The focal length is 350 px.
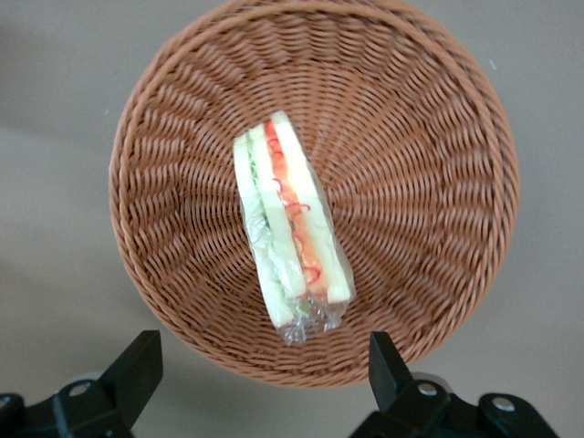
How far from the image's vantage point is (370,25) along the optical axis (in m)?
0.231

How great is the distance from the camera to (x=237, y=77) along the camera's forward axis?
0.905ft

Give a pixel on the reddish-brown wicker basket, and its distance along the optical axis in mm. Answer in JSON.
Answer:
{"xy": [429, 182], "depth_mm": 288}

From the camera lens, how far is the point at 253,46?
252 millimetres

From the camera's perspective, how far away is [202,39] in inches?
9.19

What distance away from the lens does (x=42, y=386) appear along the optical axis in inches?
14.14

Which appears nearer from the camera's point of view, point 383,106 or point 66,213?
point 383,106

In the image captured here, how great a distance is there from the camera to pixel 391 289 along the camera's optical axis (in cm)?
30.8

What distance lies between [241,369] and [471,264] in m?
0.197

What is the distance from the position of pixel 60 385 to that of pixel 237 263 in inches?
9.20

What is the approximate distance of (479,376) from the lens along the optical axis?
0.339 meters

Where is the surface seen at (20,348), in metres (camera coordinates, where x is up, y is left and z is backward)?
(-0.124, 0.273, -0.351)

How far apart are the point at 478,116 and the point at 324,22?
4.79 inches

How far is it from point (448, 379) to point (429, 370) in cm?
2.2

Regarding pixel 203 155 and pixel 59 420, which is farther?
pixel 203 155

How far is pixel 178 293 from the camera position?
29.1 centimetres

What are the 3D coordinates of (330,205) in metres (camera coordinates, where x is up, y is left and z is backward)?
(0.015, -0.030, -0.291)

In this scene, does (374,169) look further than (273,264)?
Yes
